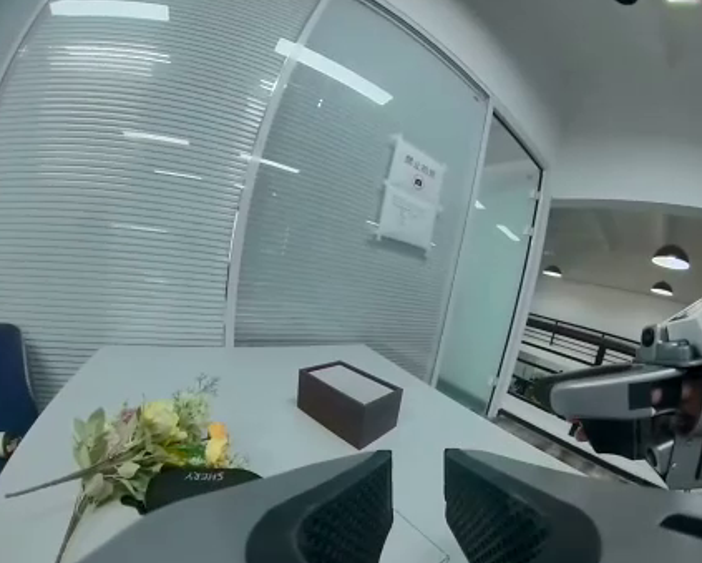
closer to camera (the spot at pixel x=341, y=401 vs the spot at pixel x=302, y=487): The spot at pixel x=302, y=487.
the spot at pixel x=531, y=190 depth from viewpoint: 196.6 centimetres.
the spot at pixel x=195, y=273 depth: 86.2 centimetres.
the spot at pixel x=438, y=150 depth from viewpoint: 127.8 centimetres.
the spot at pixel x=460, y=396 depth from viewpoint: 184.1 centimetres.
direct distance the spot at pixel x=460, y=396–the spot at pixel x=487, y=542: 218.3 centimetres.
the spot at pixel x=487, y=542 camera depth: 4.8 centimetres.
